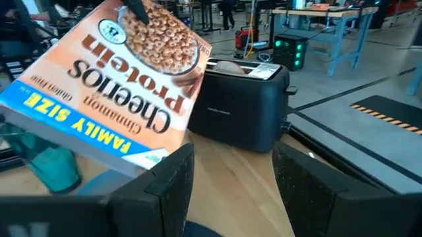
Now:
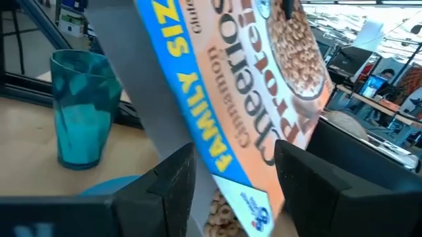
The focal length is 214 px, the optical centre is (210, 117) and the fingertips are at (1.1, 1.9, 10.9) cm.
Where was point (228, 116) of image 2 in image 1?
[118, 123]
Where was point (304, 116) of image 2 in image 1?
[188, 85]
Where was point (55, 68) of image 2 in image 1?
[7, 138]
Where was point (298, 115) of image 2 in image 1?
[181, 88]
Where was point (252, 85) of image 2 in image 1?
[130, 94]
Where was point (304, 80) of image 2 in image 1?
[179, 60]
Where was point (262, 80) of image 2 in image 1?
[138, 86]
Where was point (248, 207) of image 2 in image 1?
[152, 160]
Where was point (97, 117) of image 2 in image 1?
[59, 152]
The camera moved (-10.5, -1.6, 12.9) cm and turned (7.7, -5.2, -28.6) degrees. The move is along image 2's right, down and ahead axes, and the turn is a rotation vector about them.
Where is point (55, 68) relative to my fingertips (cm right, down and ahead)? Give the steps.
Match in image 1: (7, 138)
Lens distortion: small
Corrected for the turn = (7, 138) rotated by (-7.7, 5.2, 28.6) degrees = (48, 76)
Disparity in y = 76 - 68 = 8 px, too small to triangulate
Estimated depth ≈ 25.6 cm
Right of the camera ≈ -18.7 cm
Down from the camera ≈ -5.9 cm
Offset = (right, down, depth) - fingertips = (-18.7, -5.9, 25.6) - (1.1, 1.9, 10.9) = (-19.8, -7.8, 14.7) cm
Would closing now pinch that exact spot? no
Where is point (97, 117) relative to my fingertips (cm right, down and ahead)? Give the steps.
Match in image 1: (59, 152)
Lens distortion: small, but there's too little parallax to triangulate reliably
Estimated depth ≈ 29.4 cm
Right of the camera = (x - centre x) * depth / focal length = (97 - 210) * 29.4 / 214 = -15.5 cm
Down from the camera = (y - centre y) * depth / focal length = (117 - 117) * 29.4 / 214 = 0.0 cm
Offset = (right, down, depth) - fingertips = (-15.5, 0.0, 29.4) - (1.1, 1.9, 10.9) = (-16.6, -1.9, 18.5) cm
Would closing now pinch that exact spot? no
